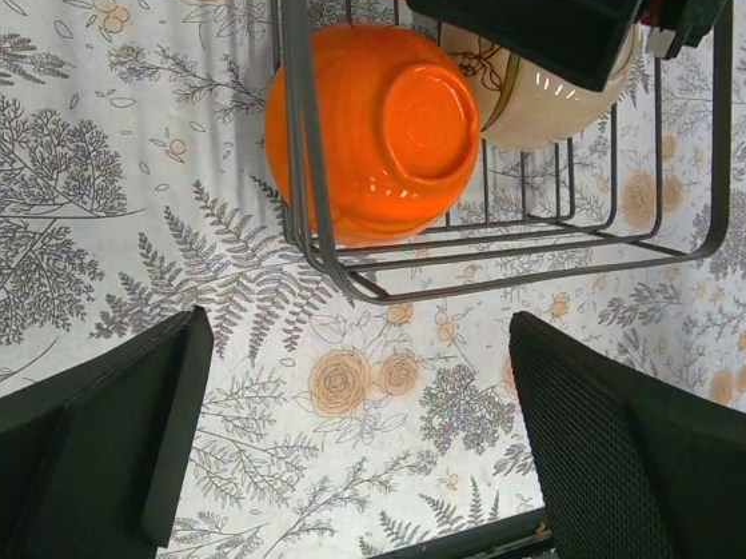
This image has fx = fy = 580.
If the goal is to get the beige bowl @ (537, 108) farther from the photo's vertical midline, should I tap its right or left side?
Left

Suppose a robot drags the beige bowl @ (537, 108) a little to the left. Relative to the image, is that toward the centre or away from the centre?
Toward the centre

